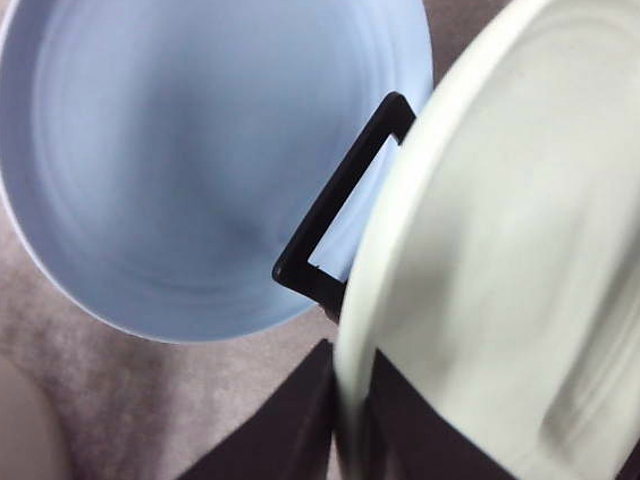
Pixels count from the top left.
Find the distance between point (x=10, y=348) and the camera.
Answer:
About 407 millimeters from the camera.
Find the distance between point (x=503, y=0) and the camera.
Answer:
About 312 millimeters from the camera.
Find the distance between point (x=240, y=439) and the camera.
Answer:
About 81 millimeters from the camera.
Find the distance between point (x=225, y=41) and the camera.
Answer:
About 218 millimeters from the camera.
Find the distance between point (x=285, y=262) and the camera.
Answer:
About 236 millimeters from the camera.
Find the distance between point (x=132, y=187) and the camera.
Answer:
About 216 millimeters from the camera.
